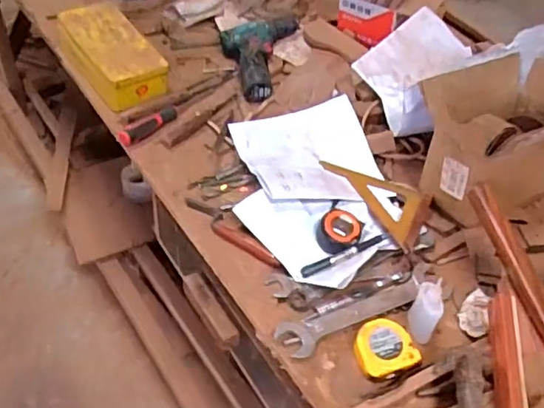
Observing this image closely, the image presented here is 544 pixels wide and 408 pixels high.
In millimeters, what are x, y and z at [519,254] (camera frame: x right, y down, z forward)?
(304, 62, 704)

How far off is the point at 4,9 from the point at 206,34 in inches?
32.03

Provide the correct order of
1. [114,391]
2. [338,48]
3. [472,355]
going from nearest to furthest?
[472,355]
[338,48]
[114,391]

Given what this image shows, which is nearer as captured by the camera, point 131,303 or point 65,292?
point 131,303

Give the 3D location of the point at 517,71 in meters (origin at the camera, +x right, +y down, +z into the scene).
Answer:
(0.377, -0.204, 0.882)

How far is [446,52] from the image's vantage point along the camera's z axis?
1.03 m

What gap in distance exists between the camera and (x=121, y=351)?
4.463 ft

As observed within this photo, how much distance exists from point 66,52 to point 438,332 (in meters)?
0.79

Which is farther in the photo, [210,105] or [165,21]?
[165,21]

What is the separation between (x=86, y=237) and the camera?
4.924 ft

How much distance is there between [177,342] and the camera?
134.5cm

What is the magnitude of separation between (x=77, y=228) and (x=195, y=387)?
52.2 centimetres

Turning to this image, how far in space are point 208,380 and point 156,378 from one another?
127mm

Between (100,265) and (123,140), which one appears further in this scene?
(100,265)

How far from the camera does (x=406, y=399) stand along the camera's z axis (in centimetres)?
66.9

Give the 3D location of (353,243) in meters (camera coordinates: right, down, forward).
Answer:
(0.112, 0.054, 0.787)

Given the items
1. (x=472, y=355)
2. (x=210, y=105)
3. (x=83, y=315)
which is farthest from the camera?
(x=83, y=315)

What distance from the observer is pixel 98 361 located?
137.2 cm

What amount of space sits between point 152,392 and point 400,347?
79.7 centimetres

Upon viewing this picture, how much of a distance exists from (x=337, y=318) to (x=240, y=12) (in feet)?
2.36

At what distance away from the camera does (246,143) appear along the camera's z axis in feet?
3.00

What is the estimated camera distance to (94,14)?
104.2cm

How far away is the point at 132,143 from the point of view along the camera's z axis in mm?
903
